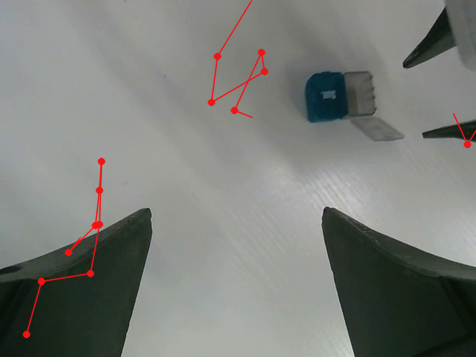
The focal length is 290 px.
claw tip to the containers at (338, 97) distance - 15.6 centimeters
